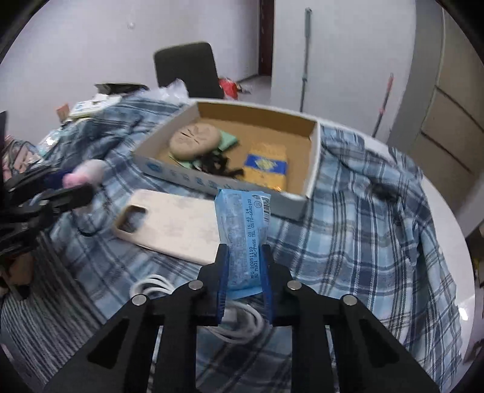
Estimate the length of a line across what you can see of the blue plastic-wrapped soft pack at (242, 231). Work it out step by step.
Physical span ≈ 7.6 cm
Opposite edges: (242, 191), (242, 297)
Span in pixels = 297 − 191 = 106 px
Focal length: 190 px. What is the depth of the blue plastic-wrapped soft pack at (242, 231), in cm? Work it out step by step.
Depth = focal length × physical span / span in pixels = 190 × 7.6 / 106 = 13.6 cm
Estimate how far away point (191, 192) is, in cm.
22.7
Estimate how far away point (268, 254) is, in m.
0.109
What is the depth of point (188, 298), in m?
0.069
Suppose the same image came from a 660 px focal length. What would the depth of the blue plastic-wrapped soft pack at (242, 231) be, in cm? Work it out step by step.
Depth = focal length × physical span / span in pixels = 660 × 7.6 / 106 = 47.3 cm
